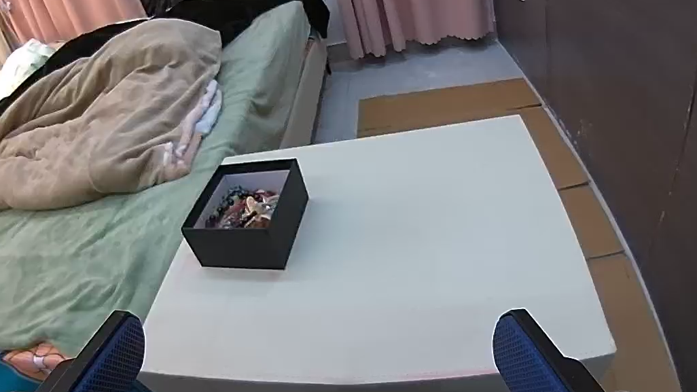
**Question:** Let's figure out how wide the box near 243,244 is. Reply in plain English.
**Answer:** Looks like 129 mm.

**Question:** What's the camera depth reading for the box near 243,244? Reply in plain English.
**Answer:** Approximately 421 mm.

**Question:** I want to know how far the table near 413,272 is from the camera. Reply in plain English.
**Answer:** Looks like 383 mm.

